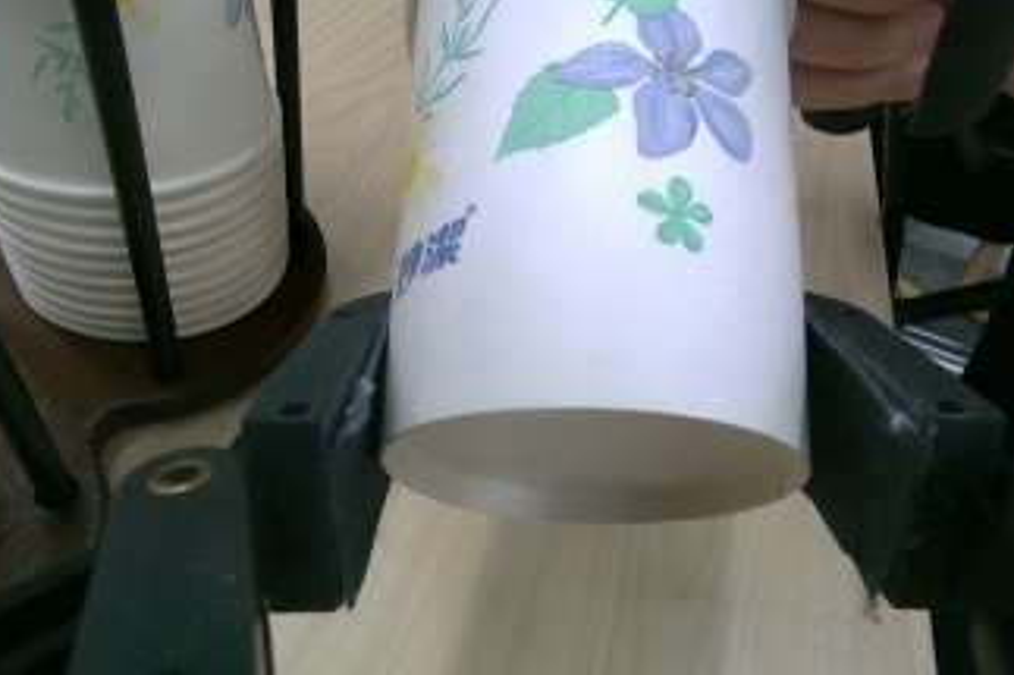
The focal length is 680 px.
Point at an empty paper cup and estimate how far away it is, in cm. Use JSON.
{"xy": [598, 218], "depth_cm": 6.7}
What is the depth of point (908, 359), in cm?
7.1
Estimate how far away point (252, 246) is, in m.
0.18
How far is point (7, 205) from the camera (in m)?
0.15
